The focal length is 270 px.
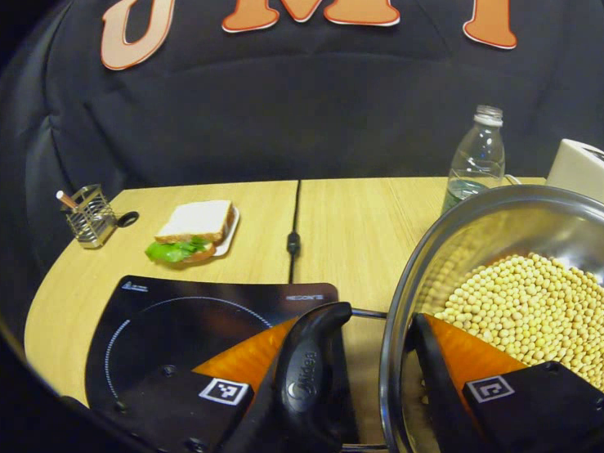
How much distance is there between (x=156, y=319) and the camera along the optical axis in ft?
0.765

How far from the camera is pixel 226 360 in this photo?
10.0 centimetres

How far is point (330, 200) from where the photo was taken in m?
0.482

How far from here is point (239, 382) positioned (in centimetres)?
8.4

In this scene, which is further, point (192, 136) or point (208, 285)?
point (192, 136)

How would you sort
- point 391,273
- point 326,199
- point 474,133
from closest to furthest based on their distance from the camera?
point 474,133, point 391,273, point 326,199

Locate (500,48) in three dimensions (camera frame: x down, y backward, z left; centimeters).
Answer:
(-42.8, -30.2, -40.0)

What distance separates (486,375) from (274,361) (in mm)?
87

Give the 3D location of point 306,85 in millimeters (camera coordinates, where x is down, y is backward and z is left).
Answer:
(-320, -458, 3)

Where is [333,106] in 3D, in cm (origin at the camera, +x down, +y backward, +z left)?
(-27.9, -48.4, -5.7)

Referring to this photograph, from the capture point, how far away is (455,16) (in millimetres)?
276

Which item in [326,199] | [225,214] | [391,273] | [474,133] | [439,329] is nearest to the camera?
[439,329]

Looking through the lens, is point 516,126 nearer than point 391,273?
No

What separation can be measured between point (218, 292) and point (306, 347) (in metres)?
0.183

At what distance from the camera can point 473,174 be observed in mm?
237

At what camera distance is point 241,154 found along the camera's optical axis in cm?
59.5

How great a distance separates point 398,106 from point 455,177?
0.293 m

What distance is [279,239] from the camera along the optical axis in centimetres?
39.7

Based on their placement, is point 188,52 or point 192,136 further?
point 192,136

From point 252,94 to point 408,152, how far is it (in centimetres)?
38.1

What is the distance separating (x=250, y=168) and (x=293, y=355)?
57.7 cm

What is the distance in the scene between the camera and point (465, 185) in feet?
0.816

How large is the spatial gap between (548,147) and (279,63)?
73.3cm
